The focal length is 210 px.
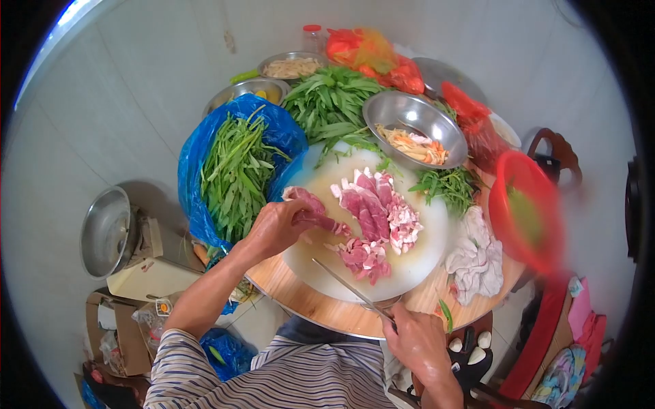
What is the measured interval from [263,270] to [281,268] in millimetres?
41

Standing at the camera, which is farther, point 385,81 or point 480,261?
point 385,81

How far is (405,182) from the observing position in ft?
1.63

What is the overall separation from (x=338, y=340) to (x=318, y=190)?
389 millimetres

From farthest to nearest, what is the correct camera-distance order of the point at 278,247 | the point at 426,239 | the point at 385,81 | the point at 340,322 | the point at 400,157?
the point at 385,81 → the point at 400,157 → the point at 426,239 → the point at 340,322 → the point at 278,247

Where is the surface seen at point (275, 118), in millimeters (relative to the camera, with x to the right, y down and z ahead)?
(-104, -211, 451)

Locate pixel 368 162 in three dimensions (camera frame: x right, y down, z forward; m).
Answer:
(0.124, -0.119, 0.527)

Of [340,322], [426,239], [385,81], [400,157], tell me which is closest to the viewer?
[340,322]

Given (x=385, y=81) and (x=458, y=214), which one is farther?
(x=385, y=81)

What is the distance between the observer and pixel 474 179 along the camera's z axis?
53.0 cm

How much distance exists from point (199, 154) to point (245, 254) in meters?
0.28

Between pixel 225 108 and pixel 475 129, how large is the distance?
0.77 m

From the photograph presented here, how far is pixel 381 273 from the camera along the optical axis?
39.7 centimetres

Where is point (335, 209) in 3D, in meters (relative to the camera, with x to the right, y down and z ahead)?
(0.034, 0.001, 0.468)

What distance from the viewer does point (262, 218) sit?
1.142ft

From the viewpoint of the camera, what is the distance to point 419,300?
0.40 meters

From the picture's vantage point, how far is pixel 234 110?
45.5cm

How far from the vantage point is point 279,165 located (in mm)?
509

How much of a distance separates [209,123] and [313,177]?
29.4 centimetres

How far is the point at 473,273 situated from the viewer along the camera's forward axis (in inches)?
14.46

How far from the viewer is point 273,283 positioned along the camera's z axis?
0.43 m

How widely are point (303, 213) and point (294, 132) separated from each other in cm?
20.7
